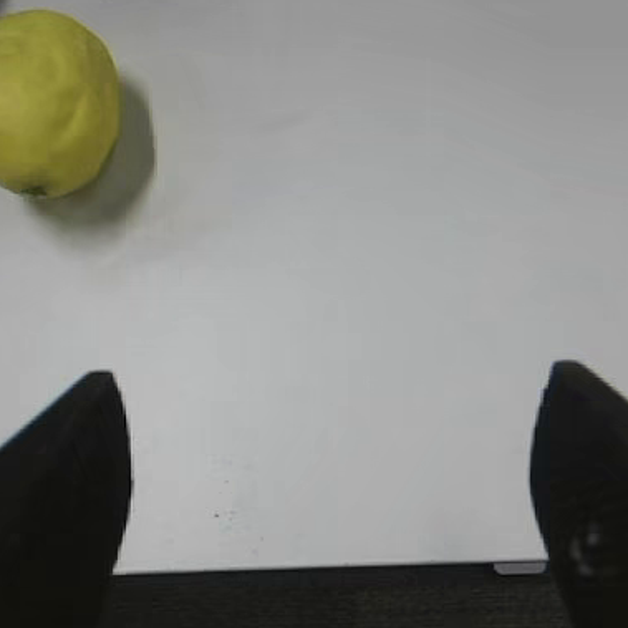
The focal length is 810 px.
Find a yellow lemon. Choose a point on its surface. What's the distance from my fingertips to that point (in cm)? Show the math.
Where the fingertips would meet: at (333, 435), depth ≈ 12.1 cm
Yellow lemon: at (42, 100), depth ≈ 33.4 cm
Ahead = object depth - fingertip depth = 33.4 - 12.1 = 21.3 cm
Right of the fingertips ≈ -12.1 cm
Down from the fingertips ≈ -9.3 cm
Total distance = √(ahead² + right² + down²) = √(21.3² + (-12.1)² + (-9.3)²) = 26.2 cm
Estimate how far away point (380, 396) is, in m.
0.33
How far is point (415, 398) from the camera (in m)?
0.33
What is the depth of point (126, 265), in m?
0.37
